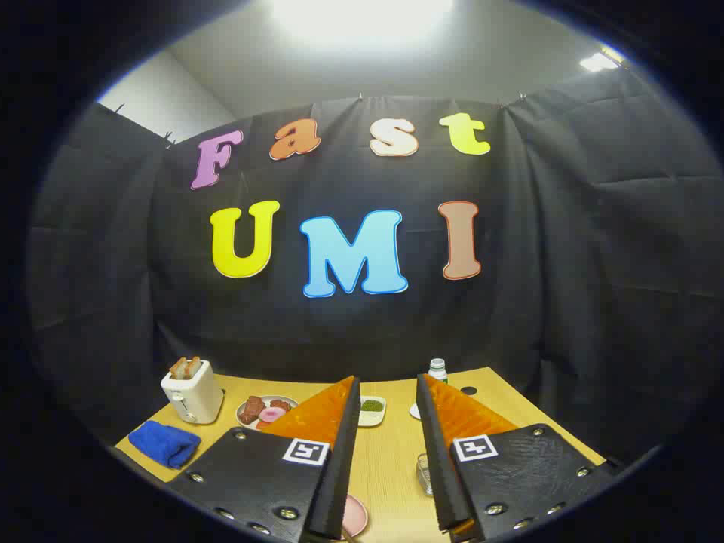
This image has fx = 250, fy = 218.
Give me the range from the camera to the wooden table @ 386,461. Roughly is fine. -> 15 in
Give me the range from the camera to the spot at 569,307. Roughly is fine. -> 25 in
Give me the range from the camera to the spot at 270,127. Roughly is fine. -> 35 in
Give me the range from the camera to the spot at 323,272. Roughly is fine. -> 33 in
